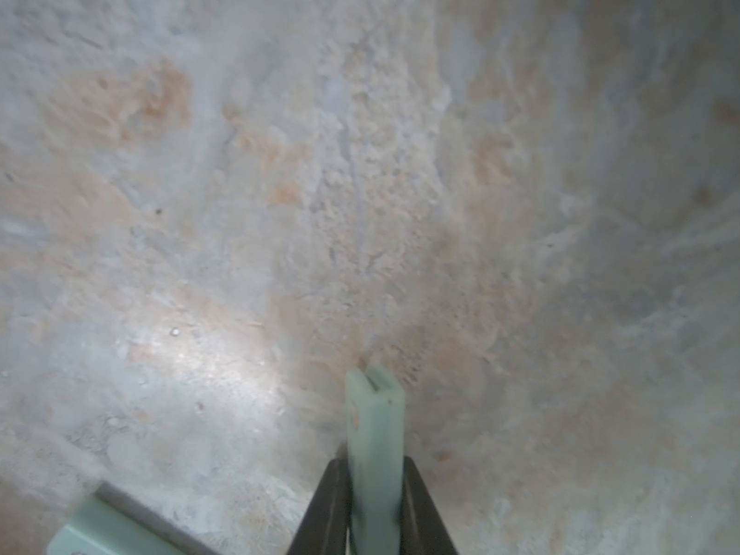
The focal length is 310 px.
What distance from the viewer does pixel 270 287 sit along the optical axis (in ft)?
0.284

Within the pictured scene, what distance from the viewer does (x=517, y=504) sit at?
0.099 meters

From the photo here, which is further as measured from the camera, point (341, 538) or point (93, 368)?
point (93, 368)

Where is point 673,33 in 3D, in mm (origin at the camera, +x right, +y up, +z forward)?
(71, 53, 75)

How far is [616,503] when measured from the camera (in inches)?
3.89

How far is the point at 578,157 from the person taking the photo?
0.080 m

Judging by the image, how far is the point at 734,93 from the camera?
77 mm

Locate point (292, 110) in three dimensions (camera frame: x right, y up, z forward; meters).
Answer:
(-0.019, 0.038, 0.079)

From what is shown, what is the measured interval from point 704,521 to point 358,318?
0.132 meters

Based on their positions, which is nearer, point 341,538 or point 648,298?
point 341,538

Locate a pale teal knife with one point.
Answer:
(375, 417)

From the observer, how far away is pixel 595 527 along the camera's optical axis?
0.100 meters

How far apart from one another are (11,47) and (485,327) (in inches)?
5.33

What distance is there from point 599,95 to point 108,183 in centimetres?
12.6

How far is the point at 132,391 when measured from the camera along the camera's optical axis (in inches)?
3.62

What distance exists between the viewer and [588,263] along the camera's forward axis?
0.085m

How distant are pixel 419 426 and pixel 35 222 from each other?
0.391 ft
